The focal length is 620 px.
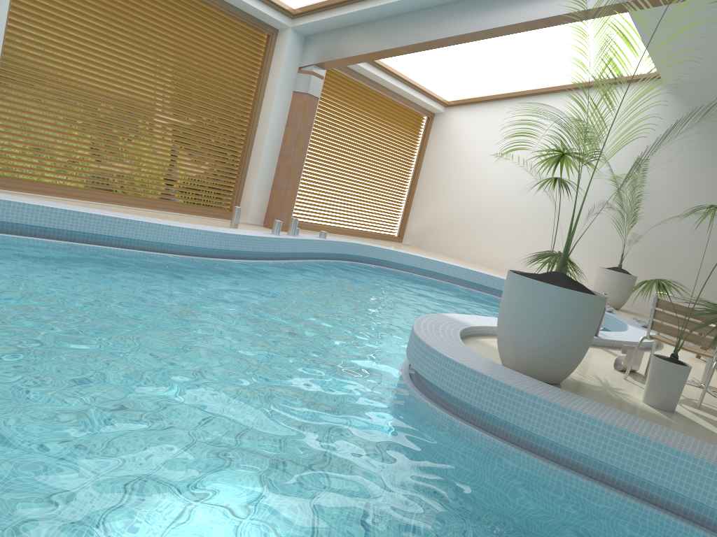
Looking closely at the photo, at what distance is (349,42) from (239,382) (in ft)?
23.1

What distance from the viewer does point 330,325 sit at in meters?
5.37

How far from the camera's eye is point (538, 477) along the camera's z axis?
3135 mm

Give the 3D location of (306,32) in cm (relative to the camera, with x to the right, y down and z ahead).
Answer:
(-80, -363, 954)

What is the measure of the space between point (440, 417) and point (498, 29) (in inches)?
236

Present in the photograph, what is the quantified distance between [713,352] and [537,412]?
2.74 m

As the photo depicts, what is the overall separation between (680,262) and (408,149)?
19.7ft

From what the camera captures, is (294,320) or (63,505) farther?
(294,320)

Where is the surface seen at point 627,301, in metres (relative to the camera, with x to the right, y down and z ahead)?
(5.04, 0.61, 11.61)

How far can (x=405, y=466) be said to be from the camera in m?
2.88

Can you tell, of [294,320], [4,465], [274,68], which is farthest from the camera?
[274,68]

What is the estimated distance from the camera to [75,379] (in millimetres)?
2937

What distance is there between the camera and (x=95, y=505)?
78.8 inches

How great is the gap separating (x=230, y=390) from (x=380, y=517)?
48.5 inches

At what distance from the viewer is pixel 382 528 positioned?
7.49ft

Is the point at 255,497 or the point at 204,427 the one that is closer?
the point at 255,497

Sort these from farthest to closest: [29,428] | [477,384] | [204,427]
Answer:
1. [477,384]
2. [204,427]
3. [29,428]

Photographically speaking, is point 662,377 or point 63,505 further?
point 662,377

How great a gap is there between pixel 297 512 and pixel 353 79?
1040 cm

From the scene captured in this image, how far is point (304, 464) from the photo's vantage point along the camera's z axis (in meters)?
2.64

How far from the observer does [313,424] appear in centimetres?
310

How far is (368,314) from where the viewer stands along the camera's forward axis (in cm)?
628

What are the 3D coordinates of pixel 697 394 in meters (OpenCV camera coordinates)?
(2.71, 1.01, 4.97)
